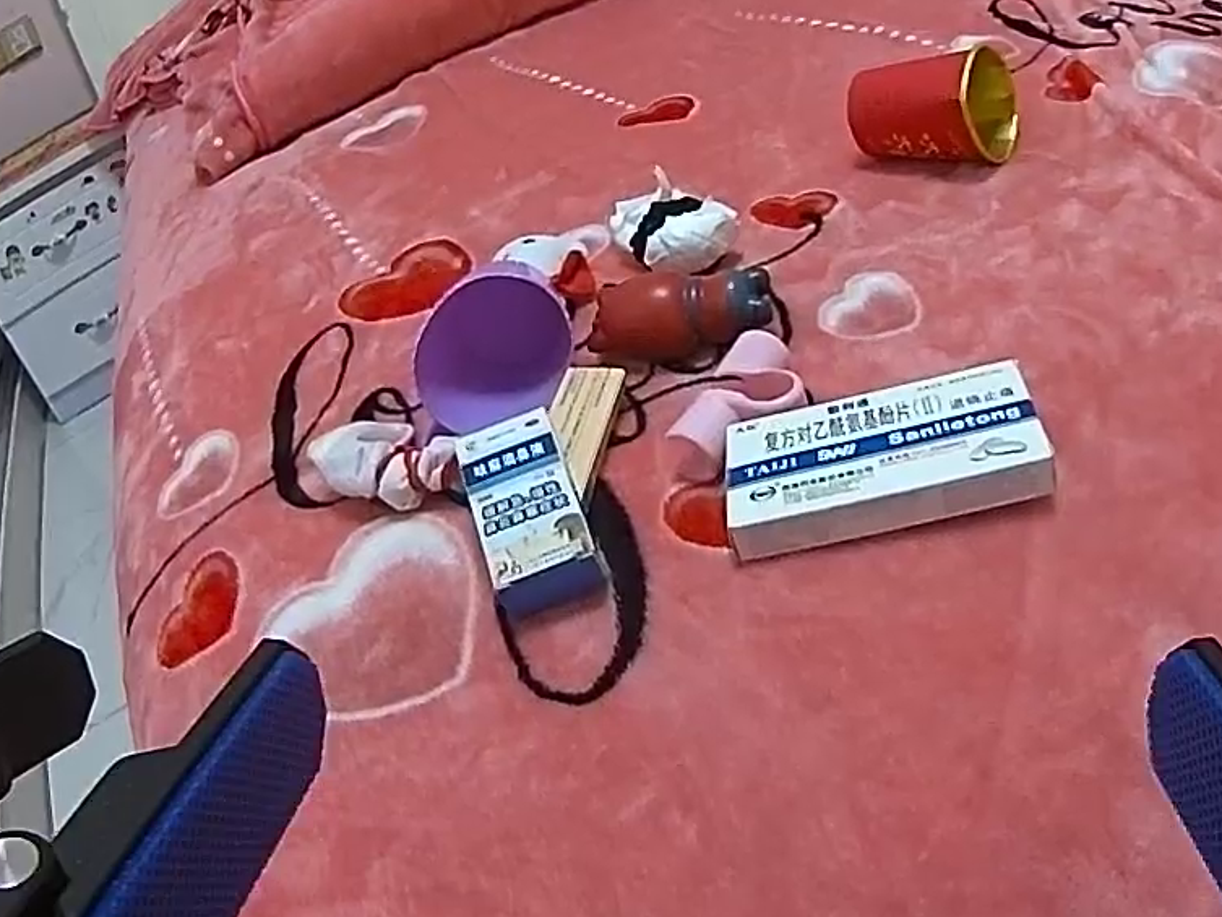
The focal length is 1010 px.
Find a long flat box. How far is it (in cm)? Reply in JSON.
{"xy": [888, 460], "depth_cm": 33.4}
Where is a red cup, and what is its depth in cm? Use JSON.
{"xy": [929, 103], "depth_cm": 51.0}
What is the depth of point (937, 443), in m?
0.334
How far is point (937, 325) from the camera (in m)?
0.420
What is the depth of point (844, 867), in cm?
24.6
